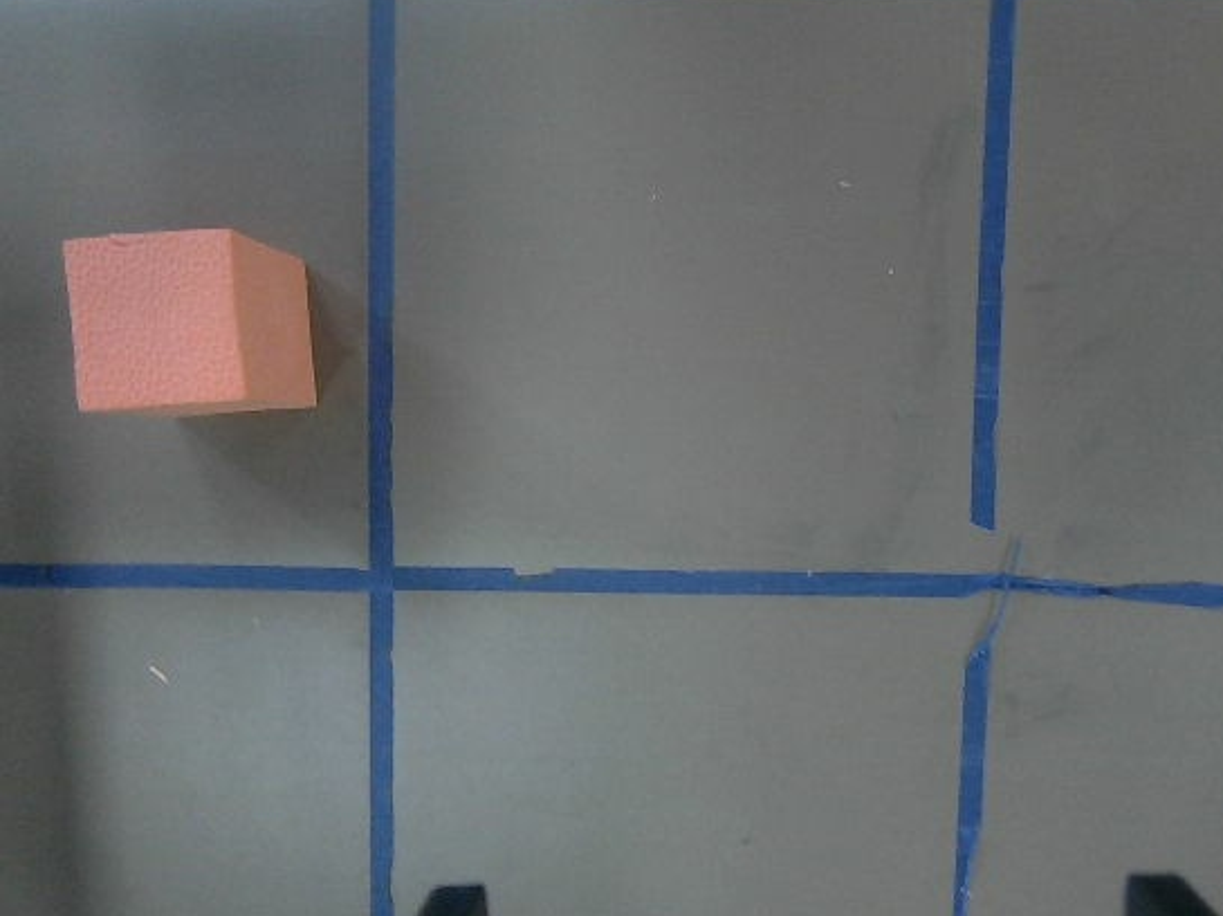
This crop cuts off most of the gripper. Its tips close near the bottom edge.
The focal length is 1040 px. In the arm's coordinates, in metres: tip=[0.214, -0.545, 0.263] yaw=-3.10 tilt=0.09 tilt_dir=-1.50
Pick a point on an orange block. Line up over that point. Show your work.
Orange block: at (187, 317)
Spot straight below the gripper: (759, 658)
Gap right in the image ≈ -0.196 m
Gap up in the image ≈ 0.131 m
Image right, in the arm's axes = (cos(yaw), sin(yaw)) = (cos(-3.10), sin(-3.10)) = (-0.999, -0.042)
Image up, in the arm's axes = (-sin(yaw), cos(yaw)) = (0.042, -0.999)
Move = gap right * image right + gap up * image up = -0.196 * (-0.999, -0.042) + 0.131 * (0.042, -0.999) = (0.201, -0.123) m
Goal = tip + move = (0.214, -0.545) + (0.201, -0.123) = (0.415, -0.668) m
Distance to move = sqrt(0.201^2 + (-0.123)^2) = 0.236 m
Already lined up (within 0.02 m)? 0.236 >= 0.02, so no
